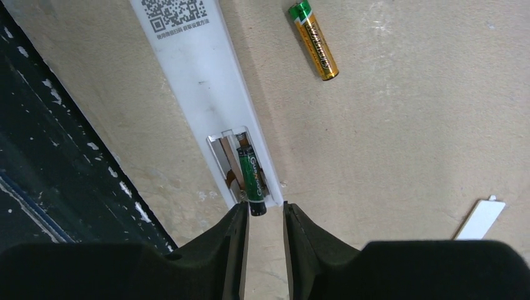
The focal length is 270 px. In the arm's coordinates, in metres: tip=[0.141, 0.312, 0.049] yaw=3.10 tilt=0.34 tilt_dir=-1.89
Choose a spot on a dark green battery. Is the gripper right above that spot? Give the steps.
Dark green battery: at (249, 162)
Where the gripper would land: (264, 183)
Error right in the image ≈ -0.009 m
Error up in the image ≈ 0.014 m
Image right, in the arm's axes = (cos(yaw), sin(yaw)) = (cos(3.10), sin(3.10)) = (-0.999, 0.042)
Image up, in the arm's axes = (-sin(yaw), cos(yaw)) = (-0.042, -0.999)
Move = error right * image right + error up * image up = -0.009 * (-0.999, 0.042) + 0.014 * (-0.042, -0.999) = (0.008, -0.014) m
Goal = tip + move = (0.141, 0.312) + (0.008, -0.014) = (0.149, 0.298) m
Length of the move = sqrt(0.008^2 + (-0.014)^2) = 0.016 m
Lined up (within 0.02 m)? 0.016 < 0.02, so yes
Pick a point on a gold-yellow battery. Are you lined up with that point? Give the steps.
Gold-yellow battery: at (319, 49)
Where the gripper would land: (264, 183)
Error right in the image ≈ 0.030 m
Error up in the image ≈ 0.074 m
Image right, in the arm's axes = (cos(yaw), sin(yaw)) = (cos(3.10), sin(3.10)) = (-0.999, 0.042)
Image up, in the arm's axes = (-sin(yaw), cos(yaw)) = (-0.042, -0.999)
Move = error right * image right + error up * image up = 0.030 * (-0.999, 0.042) + 0.074 * (-0.042, -0.999) = (-0.033, -0.073) m
Goal = tip + move = (0.141, 0.312) + (-0.033, -0.073) = (0.108, 0.239) m
Length of the move = sqrt((-0.033)^2 + (-0.073)^2) = 0.080 m
Lined up (within 0.02 m)? 0.080 >= 0.02, so no
